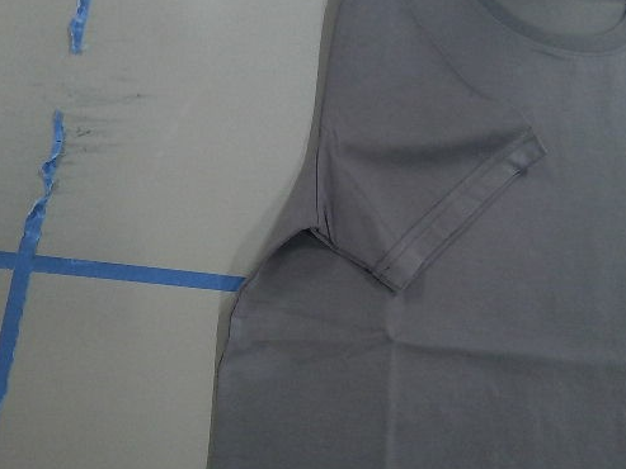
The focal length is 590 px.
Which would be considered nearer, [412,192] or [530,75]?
[412,192]

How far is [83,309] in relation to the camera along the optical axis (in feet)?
1.13

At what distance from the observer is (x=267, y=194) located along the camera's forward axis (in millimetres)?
393

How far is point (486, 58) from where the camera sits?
470 millimetres

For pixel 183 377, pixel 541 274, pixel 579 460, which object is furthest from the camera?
pixel 541 274

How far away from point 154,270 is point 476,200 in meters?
0.23

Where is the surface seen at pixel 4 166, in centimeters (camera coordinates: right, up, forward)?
(-18.8, 4.1, 36.3)

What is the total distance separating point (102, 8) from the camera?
0.41 m

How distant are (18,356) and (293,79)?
25.4 centimetres

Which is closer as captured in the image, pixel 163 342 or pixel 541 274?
pixel 163 342

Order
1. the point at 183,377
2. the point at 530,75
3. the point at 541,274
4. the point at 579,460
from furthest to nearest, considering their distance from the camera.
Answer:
the point at 530,75 → the point at 541,274 → the point at 579,460 → the point at 183,377

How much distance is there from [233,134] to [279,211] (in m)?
0.06

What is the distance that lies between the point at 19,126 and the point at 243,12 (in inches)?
6.84

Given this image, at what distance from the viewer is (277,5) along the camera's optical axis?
44.3 centimetres

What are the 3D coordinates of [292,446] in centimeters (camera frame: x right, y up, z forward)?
(-1.2, -12.5, 34.5)

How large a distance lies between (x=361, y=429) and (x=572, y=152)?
270 mm

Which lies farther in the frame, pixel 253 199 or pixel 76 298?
pixel 253 199

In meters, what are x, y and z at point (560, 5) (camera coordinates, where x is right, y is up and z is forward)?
(0.211, 0.195, 0.506)

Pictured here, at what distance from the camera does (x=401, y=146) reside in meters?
0.43

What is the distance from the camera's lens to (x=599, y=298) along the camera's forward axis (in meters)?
0.42

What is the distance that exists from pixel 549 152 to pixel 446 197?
9.9cm

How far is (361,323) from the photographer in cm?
37.7

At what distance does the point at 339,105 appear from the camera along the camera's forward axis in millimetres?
427
